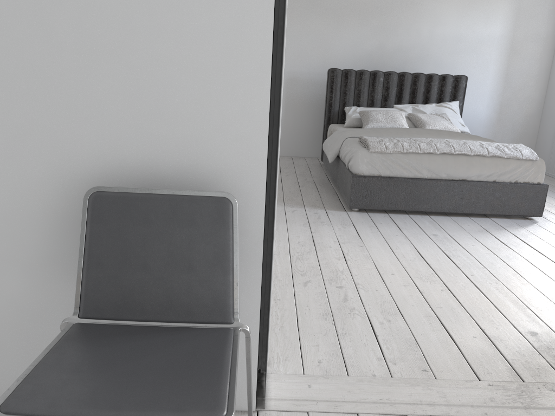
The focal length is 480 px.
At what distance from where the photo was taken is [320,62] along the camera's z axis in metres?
6.12

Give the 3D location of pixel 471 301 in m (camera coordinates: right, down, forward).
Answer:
(1.02, 0.50, 2.54)

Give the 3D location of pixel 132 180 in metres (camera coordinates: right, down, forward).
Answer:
(-0.43, -0.08, 1.41)

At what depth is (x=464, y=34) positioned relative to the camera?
606cm

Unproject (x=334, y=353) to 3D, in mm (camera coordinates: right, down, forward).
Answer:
(236, 615, 2001)

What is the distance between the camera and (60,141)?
1379 mm

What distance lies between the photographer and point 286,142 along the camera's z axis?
6400mm

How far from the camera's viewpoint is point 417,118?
17.3 feet

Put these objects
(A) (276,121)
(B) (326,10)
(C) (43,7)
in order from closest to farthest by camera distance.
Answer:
(C) (43,7), (A) (276,121), (B) (326,10)

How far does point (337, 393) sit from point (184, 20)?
135 cm

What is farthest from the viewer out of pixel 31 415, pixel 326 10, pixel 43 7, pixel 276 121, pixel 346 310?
pixel 326 10

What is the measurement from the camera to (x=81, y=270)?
132 centimetres

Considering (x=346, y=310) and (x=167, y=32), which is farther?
(x=346, y=310)

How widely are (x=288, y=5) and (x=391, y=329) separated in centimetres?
482

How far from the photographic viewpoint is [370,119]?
516 centimetres

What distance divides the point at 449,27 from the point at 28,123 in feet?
19.1

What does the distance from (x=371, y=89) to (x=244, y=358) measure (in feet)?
15.5

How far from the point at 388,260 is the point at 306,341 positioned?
114cm

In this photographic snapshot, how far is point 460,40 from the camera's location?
6.08m

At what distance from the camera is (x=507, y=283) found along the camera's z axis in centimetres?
279

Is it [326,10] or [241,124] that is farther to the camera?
[326,10]

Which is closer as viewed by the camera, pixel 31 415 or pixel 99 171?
pixel 31 415

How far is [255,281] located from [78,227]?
563mm
